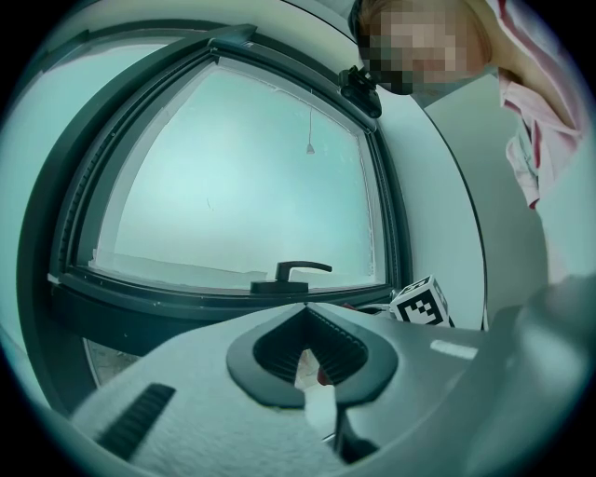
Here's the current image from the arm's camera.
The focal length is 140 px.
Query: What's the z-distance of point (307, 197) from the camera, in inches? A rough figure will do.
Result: Approx. 15 in
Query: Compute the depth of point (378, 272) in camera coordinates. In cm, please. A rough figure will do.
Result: Approx. 48 cm
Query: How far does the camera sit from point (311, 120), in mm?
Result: Approx. 461 mm
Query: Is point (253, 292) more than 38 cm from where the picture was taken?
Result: Nope
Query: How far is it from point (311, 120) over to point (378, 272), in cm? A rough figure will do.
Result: Approx. 64 cm
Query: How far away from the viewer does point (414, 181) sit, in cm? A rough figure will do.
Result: Approx. 47 cm
